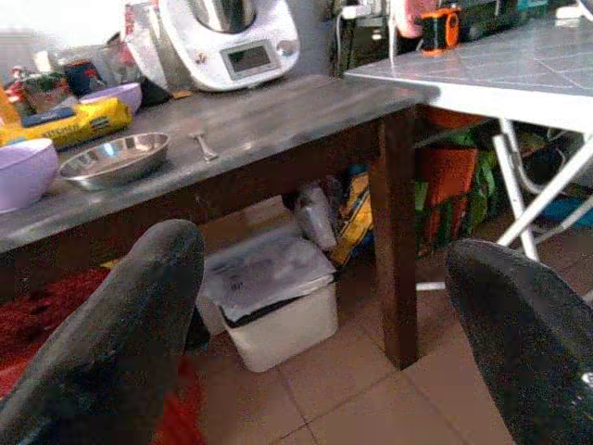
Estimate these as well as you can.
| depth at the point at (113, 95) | 78 centimetres |
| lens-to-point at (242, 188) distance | 54 centimetres |
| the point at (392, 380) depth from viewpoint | 92 centimetres |
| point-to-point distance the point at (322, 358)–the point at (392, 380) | 19 centimetres |
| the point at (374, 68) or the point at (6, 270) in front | the point at (6, 270) |
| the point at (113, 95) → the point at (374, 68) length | 56 centimetres |
